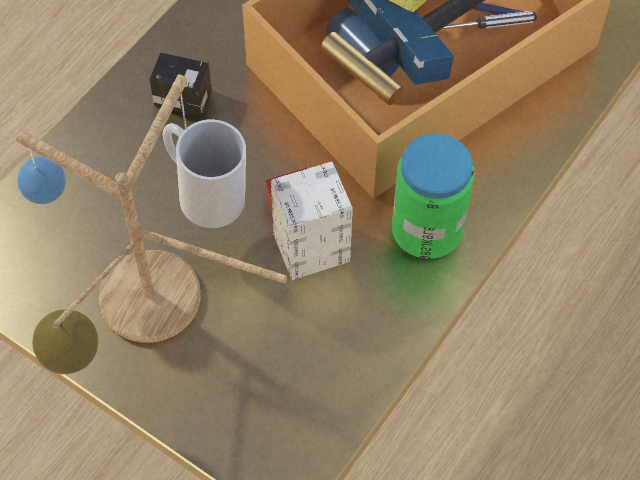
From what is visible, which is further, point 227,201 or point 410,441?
point 410,441

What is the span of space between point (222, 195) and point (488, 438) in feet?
3.410

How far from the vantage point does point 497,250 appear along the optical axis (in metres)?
1.556

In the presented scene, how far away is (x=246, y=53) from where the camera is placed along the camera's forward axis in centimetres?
166.9

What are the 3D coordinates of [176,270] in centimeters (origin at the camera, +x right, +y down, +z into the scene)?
(-16.8, 3.6, 152.5)

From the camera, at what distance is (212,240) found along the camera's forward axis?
1561mm

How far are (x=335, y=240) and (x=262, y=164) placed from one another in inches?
7.15

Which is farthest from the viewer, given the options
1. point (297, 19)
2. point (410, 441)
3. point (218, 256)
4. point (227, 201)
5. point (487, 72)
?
point (410, 441)

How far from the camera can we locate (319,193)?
1447 mm

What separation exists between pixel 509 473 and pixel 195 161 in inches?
40.81

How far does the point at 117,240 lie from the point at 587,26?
25.40 inches

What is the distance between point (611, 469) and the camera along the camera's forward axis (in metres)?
2.261

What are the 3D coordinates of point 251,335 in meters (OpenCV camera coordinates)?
(-0.079, 0.110, 1.499)

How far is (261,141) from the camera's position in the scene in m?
1.632

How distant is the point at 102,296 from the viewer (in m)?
1.507

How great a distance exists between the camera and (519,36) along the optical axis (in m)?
1.713

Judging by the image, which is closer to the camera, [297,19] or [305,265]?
[305,265]
